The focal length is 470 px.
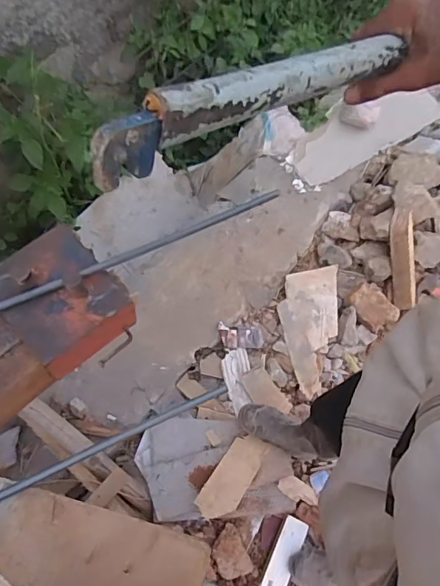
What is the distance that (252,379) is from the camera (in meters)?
1.391

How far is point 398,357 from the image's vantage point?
475 millimetres

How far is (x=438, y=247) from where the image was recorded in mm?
1499

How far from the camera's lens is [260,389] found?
138.4 centimetres

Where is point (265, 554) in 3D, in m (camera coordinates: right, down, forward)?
(0.124, 0.715, 1.206)

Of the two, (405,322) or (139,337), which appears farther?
(139,337)

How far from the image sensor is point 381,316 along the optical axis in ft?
4.789

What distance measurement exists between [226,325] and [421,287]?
617 mm

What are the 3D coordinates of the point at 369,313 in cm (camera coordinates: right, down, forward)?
(45.4, 7.1, 146.2)

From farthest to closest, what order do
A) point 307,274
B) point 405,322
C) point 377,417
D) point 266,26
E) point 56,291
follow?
point 266,26, point 307,274, point 405,322, point 377,417, point 56,291

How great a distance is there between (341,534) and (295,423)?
2.784ft

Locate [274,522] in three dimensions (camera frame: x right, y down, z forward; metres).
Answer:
(0.150, 0.637, 1.237)

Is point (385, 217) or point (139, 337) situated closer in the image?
point (139, 337)

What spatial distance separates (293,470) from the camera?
1.292 metres

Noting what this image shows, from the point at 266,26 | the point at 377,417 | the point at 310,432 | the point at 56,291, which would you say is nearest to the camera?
the point at 56,291

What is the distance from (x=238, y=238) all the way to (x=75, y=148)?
0.570 metres

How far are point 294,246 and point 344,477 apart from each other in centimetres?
117.6

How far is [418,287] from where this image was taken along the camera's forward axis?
1495 mm

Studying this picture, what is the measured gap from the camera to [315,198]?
161.8cm

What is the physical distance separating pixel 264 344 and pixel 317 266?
1.057ft

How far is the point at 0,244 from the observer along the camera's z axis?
5.649 ft

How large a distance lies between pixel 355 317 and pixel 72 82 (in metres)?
1.206
